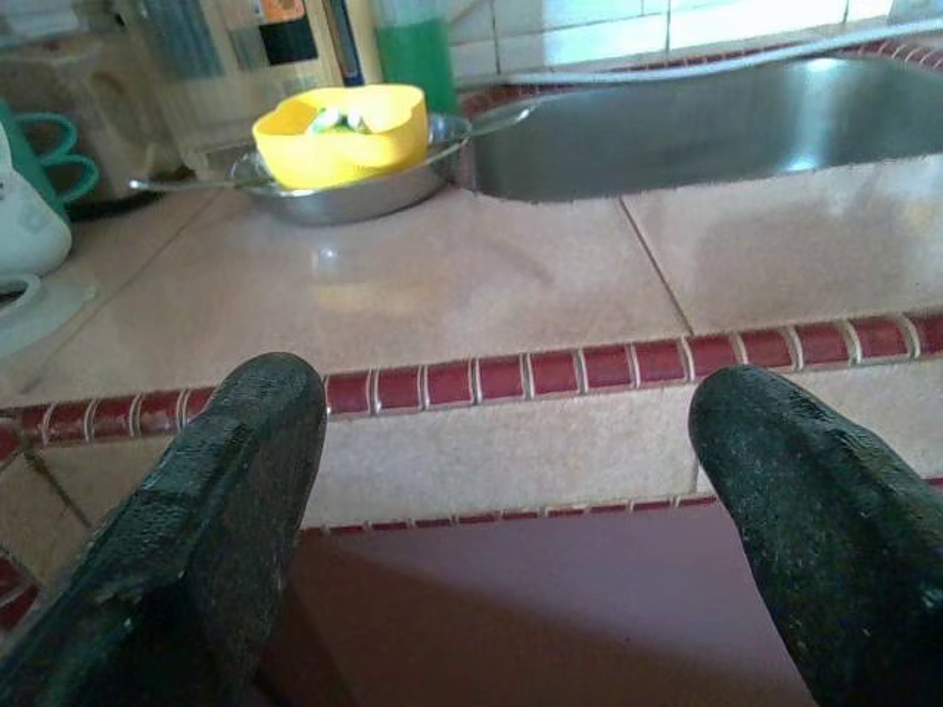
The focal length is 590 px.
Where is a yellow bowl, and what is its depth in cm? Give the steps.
Pixel: (305, 161)
Opposite edges: (259, 150), (425, 117)
Size in pixels = sqrt((425 - 259)^2 + (150 - 117)^2) = 169 px
Real size ≈ 10.0 cm
Depth = focal length * real size / size in pixels = 590 * 10.0 / 169 = 34.9 cm
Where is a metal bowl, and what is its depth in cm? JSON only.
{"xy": [364, 199], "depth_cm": 34.8}
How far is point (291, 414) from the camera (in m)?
0.086
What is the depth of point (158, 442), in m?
0.237
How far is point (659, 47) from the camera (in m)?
0.658
